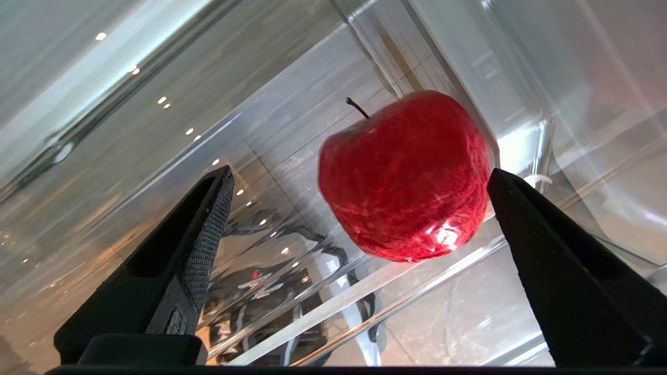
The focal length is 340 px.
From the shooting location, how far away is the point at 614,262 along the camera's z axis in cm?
7.4

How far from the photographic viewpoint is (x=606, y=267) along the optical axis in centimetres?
7.3

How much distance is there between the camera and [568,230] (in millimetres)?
84

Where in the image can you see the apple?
[406,177]

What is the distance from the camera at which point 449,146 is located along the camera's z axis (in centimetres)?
12.7
